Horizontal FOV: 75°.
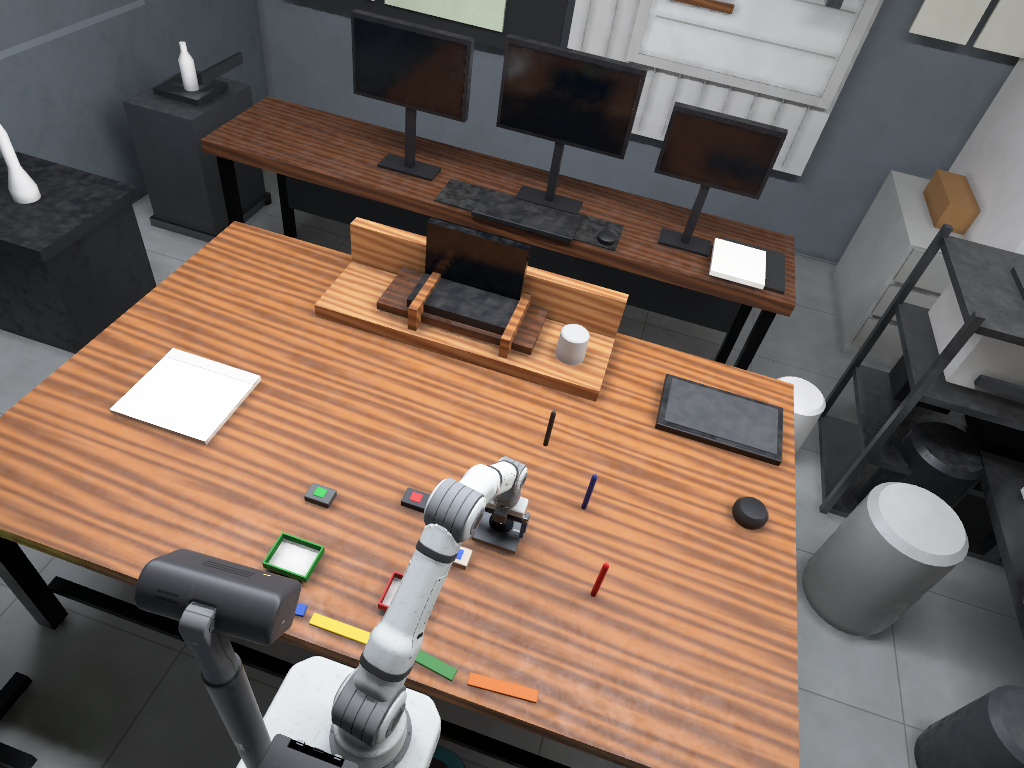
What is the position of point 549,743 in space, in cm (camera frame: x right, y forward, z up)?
(12.0, 214.4, -114.9)

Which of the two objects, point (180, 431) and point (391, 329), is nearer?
point (180, 431)

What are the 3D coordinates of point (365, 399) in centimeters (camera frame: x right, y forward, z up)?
(-45.1, 206.7, -4.8)

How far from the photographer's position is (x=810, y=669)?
2.435 meters

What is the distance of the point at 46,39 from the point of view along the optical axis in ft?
10.104

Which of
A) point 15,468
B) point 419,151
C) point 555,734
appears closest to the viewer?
point 555,734

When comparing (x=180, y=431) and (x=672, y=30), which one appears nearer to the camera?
(x=180, y=431)

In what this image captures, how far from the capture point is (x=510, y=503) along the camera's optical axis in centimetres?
163.9

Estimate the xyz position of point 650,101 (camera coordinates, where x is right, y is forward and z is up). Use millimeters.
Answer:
(831, 4024, 1694)

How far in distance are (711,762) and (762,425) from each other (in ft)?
3.452

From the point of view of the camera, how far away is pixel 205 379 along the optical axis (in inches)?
79.36

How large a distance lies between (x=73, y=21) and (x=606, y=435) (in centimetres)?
322.1

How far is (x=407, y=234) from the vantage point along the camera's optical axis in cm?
235.4

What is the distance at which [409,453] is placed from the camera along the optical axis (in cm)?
194.3

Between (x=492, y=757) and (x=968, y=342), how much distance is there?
83.81 inches

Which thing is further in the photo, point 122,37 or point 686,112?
point 122,37

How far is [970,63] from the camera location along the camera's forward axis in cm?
353.9

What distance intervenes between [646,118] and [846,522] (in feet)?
8.915

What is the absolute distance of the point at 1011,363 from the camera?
2.341m

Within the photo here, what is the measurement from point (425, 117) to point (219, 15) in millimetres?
1371

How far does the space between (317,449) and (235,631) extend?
1.114 metres

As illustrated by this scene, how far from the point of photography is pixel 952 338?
2274mm

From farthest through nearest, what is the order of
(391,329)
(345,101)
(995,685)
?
(345,101), (995,685), (391,329)
